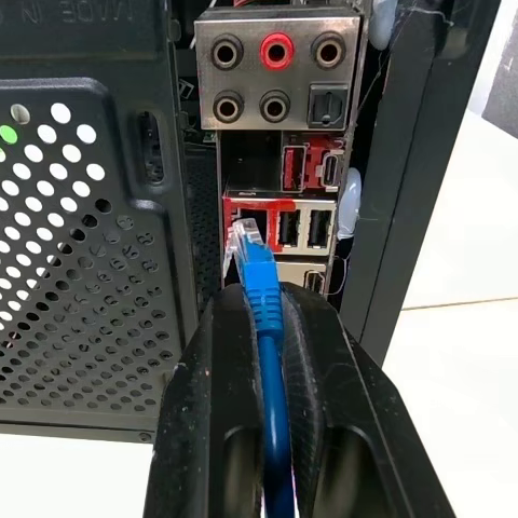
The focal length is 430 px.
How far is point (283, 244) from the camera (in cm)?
13.5
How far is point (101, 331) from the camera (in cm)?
15.9
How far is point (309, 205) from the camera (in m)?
0.125
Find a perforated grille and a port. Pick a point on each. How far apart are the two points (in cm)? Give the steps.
Perforated grille: at (24, 274), depth: about 14.3 cm
Port: at (319, 227), depth: about 13.1 cm
Offset across the image: about 9.8 cm
Depth offset = 14.3 - 13.1 = 1.2 cm
Total distance = sqrt(offset across the image^2 + depth offset^2) = sqrt(9.8^2 + 1.2^2) = 9.9 cm
